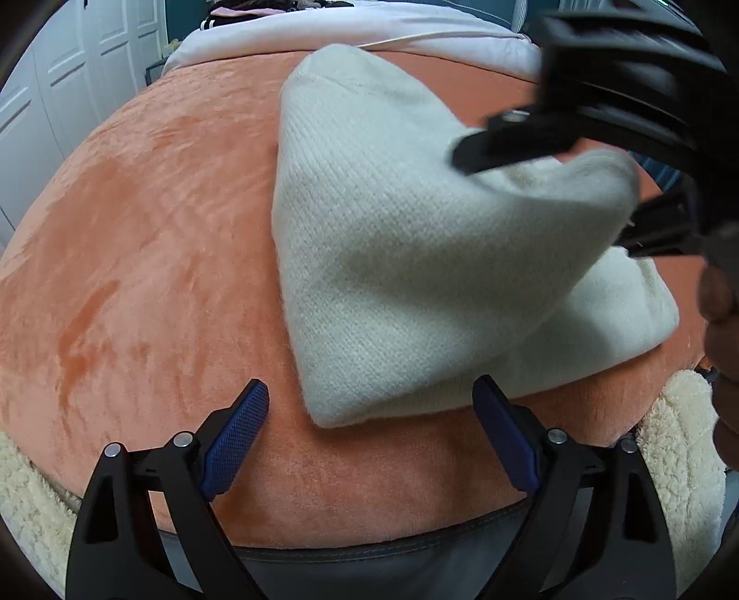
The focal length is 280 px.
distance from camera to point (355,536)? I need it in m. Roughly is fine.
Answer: 0.10 meters
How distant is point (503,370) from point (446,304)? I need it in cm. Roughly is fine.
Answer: 6 centimeters
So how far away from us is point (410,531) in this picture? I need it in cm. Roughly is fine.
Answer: 10 centimeters
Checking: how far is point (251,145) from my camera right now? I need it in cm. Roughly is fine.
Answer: 25 centimeters
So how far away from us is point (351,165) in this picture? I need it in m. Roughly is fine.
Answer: 0.10 meters
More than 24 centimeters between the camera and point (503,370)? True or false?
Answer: false
